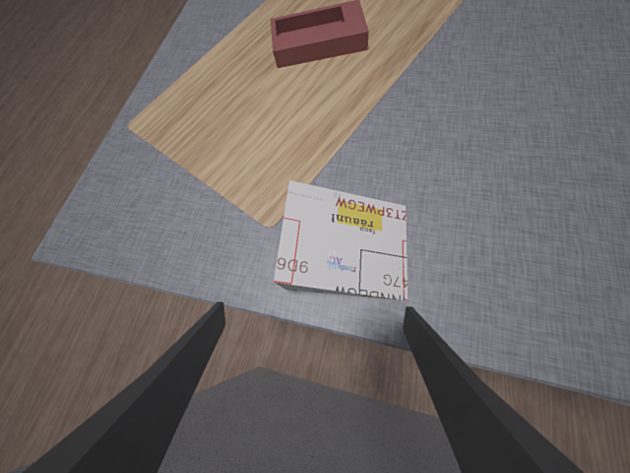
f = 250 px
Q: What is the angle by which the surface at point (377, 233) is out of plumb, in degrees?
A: 69
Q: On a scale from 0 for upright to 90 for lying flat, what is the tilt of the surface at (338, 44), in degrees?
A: 0
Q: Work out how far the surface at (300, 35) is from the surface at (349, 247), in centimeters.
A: 24.3
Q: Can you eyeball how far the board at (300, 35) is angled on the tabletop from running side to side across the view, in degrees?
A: 6
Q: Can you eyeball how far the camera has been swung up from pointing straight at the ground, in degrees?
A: 22
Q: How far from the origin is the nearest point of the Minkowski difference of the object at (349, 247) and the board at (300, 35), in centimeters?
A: 17.4
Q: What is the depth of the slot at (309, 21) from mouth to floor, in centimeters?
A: 1.4
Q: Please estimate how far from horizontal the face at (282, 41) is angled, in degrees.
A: 1
